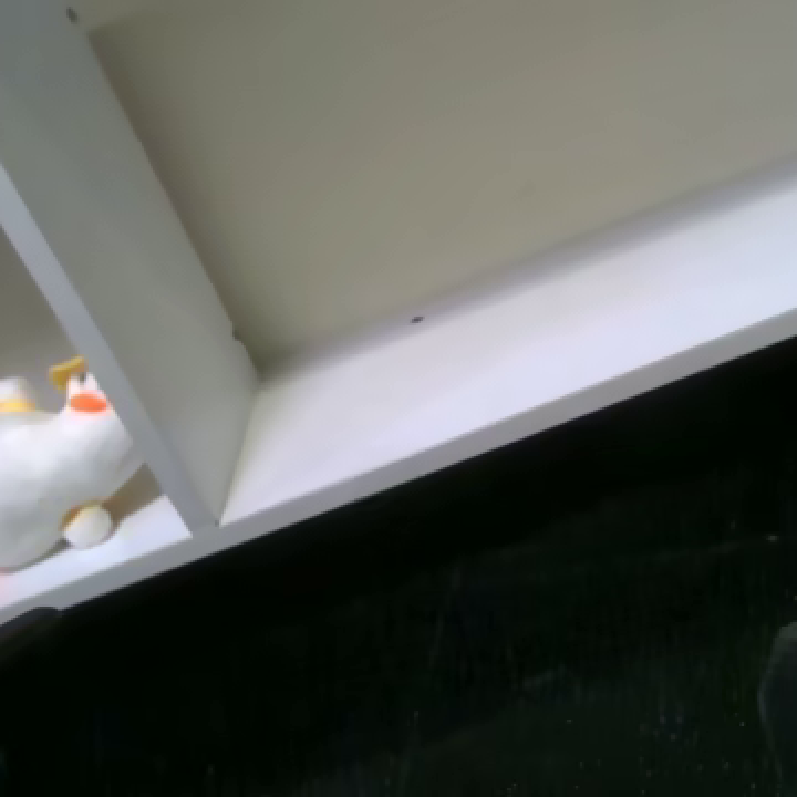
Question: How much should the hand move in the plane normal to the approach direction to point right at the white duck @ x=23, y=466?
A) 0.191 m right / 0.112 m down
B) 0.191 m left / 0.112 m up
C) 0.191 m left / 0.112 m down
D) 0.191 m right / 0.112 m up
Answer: C

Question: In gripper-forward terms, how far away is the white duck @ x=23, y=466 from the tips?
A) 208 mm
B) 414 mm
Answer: A

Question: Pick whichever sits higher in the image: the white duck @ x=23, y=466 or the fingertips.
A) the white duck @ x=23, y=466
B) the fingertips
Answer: A

